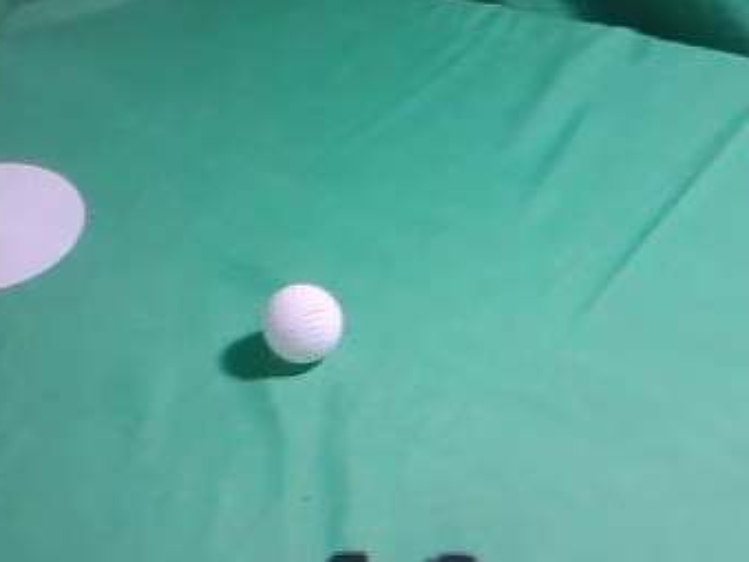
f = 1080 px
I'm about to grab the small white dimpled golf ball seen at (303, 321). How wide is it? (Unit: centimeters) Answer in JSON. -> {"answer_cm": 3.9}
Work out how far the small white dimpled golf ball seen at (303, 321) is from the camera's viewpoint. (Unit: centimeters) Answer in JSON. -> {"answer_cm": 53.1}
